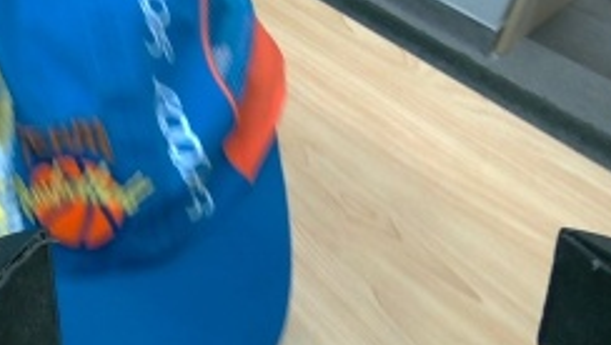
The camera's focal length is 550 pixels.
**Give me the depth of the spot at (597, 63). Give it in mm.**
1632 millimetres

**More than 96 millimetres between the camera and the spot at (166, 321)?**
yes

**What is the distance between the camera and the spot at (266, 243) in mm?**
226 millimetres

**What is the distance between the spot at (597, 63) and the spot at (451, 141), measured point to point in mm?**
1350 millimetres

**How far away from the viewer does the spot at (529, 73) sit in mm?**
1580 millimetres

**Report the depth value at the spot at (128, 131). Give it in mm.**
170 millimetres

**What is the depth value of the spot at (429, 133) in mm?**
503 millimetres

